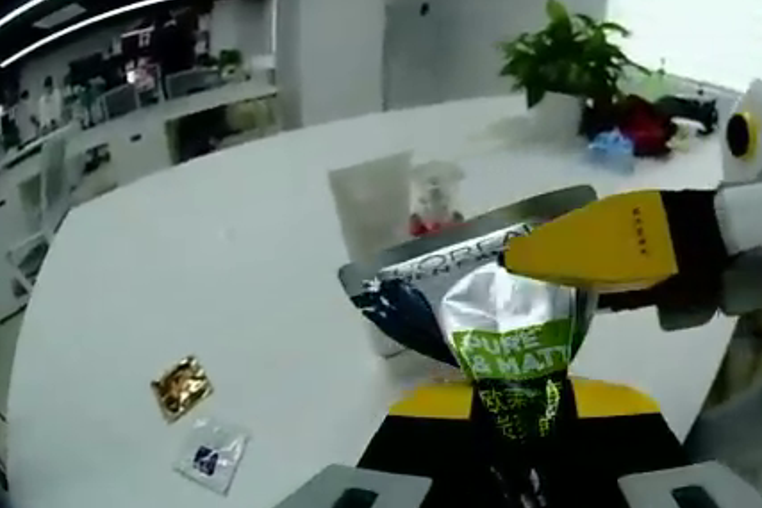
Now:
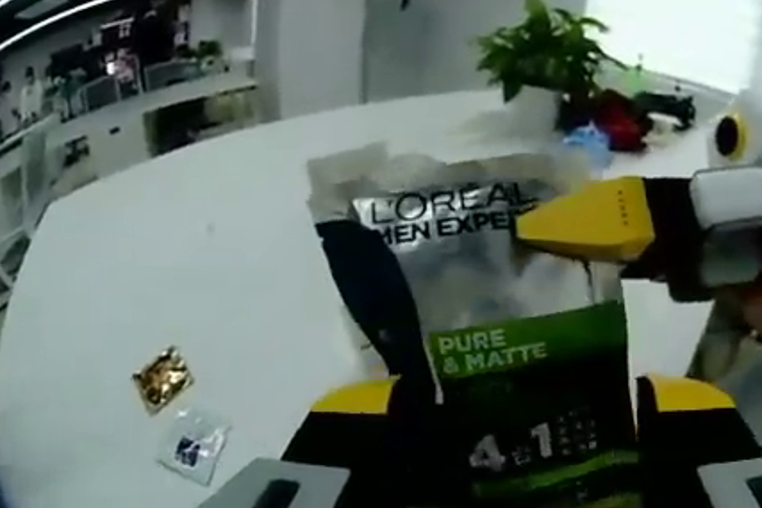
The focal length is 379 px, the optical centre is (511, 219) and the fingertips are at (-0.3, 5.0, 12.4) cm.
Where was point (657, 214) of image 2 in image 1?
[677, 234]
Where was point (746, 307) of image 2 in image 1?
out of view
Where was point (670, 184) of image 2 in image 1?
[691, 197]
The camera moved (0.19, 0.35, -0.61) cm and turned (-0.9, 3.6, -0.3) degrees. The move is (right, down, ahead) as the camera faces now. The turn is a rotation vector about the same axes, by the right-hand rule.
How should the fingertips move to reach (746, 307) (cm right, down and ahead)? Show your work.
Same point in image 1: out of view, so can't triangulate
Estimated depth: about 16.2 cm
Right of the camera: about 12.0 cm
Down from the camera: about 4.5 cm
From the fingertips = (right, down, depth) - fingertips = (12.0, 4.5, 16.2) - (-0.3, 5.0, 12.4) = (12.3, -0.5, 3.8) cm
Would the fingertips close on that exact spot? no
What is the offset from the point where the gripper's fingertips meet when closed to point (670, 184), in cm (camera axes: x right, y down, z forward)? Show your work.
Same point in image 1: (691, 197)
Lens distortion: small
Without the rotation = (691, 197) rotated by (0.9, -3.6, 0.3) degrees = (663, 193)
Shift in y = 193 - 184 = 9 px, too small to triangulate
Estimated depth: about 13.4 cm
Right of the camera: about 6.0 cm
Down from the camera: about -1.3 cm
From the fingertips = (right, down, depth) - fingertips = (6.0, -1.3, 13.4) - (-0.3, 5.0, 12.4) = (6.3, -6.3, 1.0) cm
Would the fingertips close on that exact spot? no
